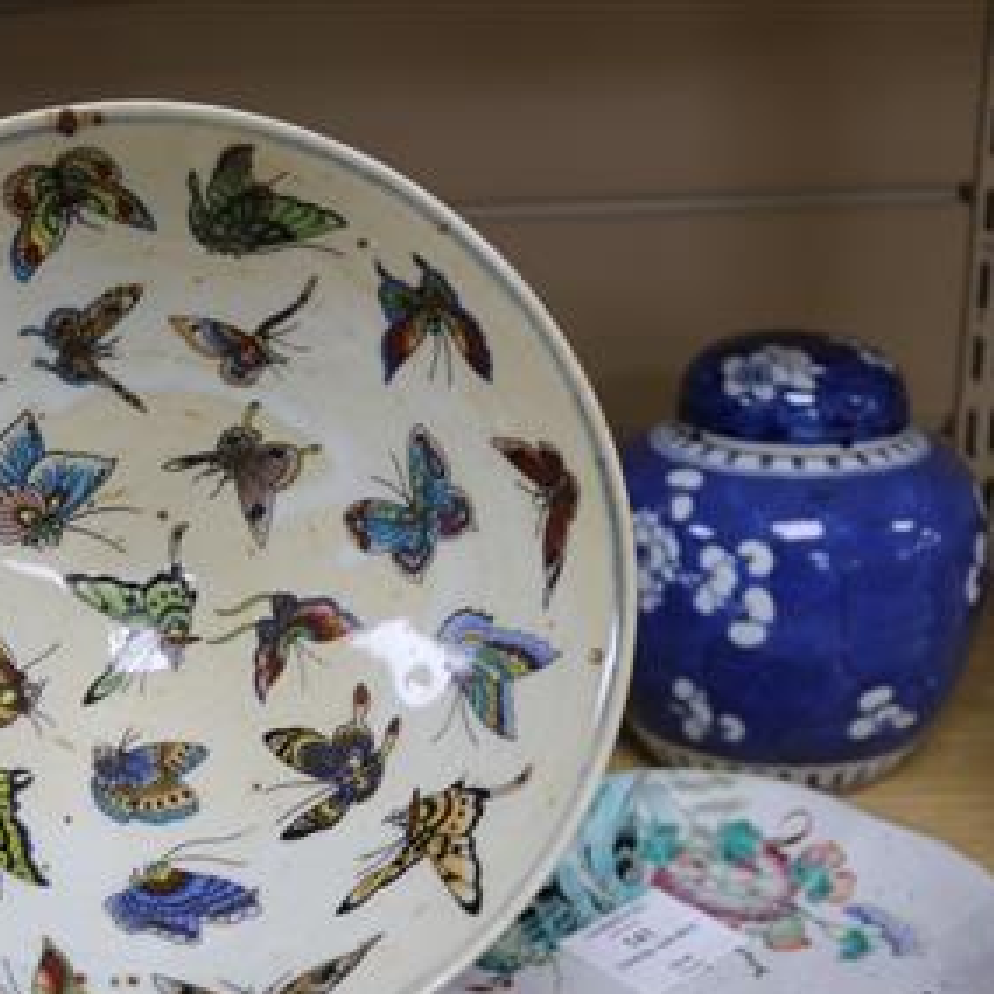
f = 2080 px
farther one between the bowl rim at (607, 673) and the ginger jar lid: The ginger jar lid.
real length of the ginger jar lid: 6.3 cm.
breadth of the blue and white ginger jar: 12.6 cm.
